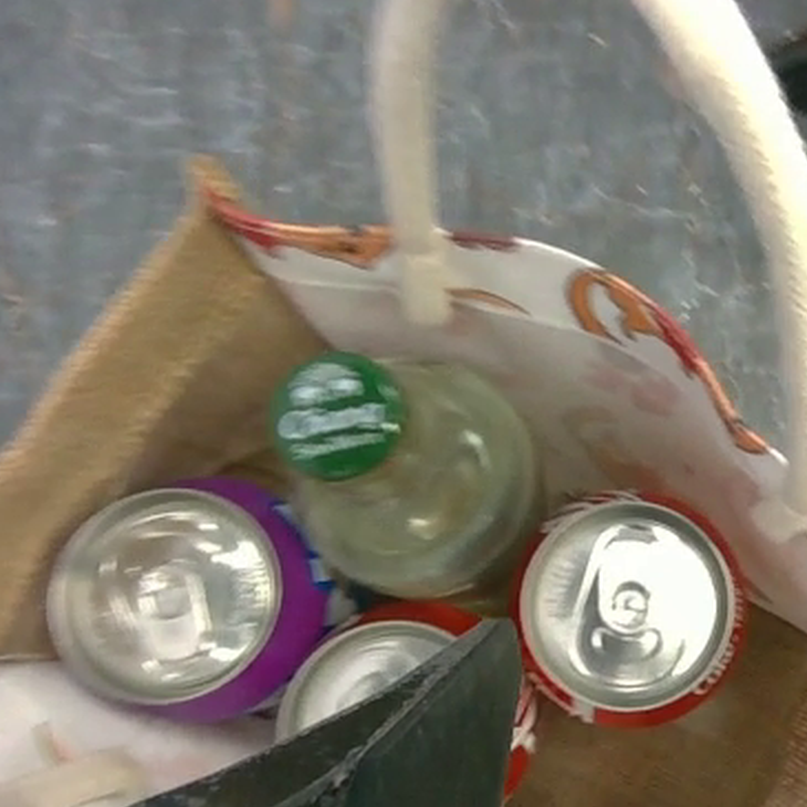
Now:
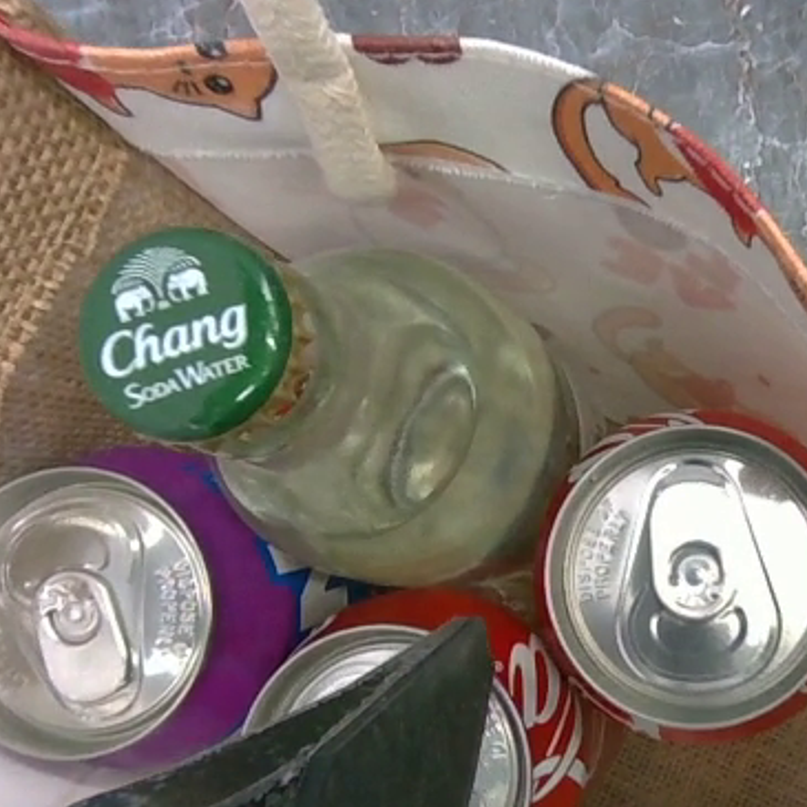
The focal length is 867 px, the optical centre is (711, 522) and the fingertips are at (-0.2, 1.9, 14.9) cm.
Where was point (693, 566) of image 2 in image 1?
[627, 598]
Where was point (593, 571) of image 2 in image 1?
[557, 596]
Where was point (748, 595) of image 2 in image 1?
[663, 622]
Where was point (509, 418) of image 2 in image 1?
[510, 485]
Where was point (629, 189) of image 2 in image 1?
[611, 334]
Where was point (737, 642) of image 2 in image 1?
[653, 652]
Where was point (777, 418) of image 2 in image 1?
[694, 499]
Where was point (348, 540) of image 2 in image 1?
[393, 560]
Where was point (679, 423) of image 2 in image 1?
[625, 499]
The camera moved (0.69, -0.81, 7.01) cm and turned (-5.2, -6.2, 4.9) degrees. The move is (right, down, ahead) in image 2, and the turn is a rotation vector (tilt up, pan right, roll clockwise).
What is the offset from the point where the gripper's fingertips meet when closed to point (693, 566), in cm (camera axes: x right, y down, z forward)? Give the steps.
Same point in image 1: (627, 598)
Lens distortion: small
With the camera's turn undone = (627, 598) rotated by (5.2, 6.2, -4.9) degrees = (725, 522)
Disparity in y = 522 - 566 = -44 px
Pixels from centre = 522 - 522 = 0 px
Depth = (focal length * move down - pixels from centre * move ahead) / disparity = (867 * (-0.81) - 0 * 7.01) / (-44) = (-702.27 - 0) / (-44) = -702.27 / (-44) = 16.0 cm
Right of the camera = (x - centre x) * depth / focal length = (693 - 711) * 16.0 / 867 = -0.3 cm
Down from the camera = (y - centre y) * depth / focal length = (566 - 522) * 16.0 / 867 = 0.8 cm
Offset = (right, down, depth) - fingertips = (-0.3, 0.8, 16.0) - (-0.2, 1.9, 14.9) = (-0.1, -1.1, 1.1) cm
Would closing now pinch that exact spot? no
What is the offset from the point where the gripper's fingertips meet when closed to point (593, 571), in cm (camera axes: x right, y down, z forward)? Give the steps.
Same point in image 1: (557, 596)
Lens distortion: small
With the camera's turn undone = (557, 596) rotated by (5.2, 6.2, -4.9) degrees = (656, 525)
Disparity in x = 656 - 593 = 63 px
Pixels from centre = 656 - 711 = -55 px
Depth = (focal length * move right - pixels from centre * move ahead) / disparity = (867 * 0.69 - (-55) * 7.01) / 63 = (598.23 - (-385.55)) / 63 = 983.78 / 63 = 15.6 cm
Right of the camera = (x - centre x) * depth / focal length = (593 - 711) * 15.6 / 867 = -2.1 cm
Down from the camera = (y - centre y) * depth / focal length = (571 - 522) * 15.6 / 867 = 0.9 cm
Offset = (right, down, depth) - fingertips = (-2.1, 0.9, 15.6) - (-0.2, 1.9, 14.9) = (-1.9, -1.0, 0.7) cm
Would closing now pinch that exact spot? maybe
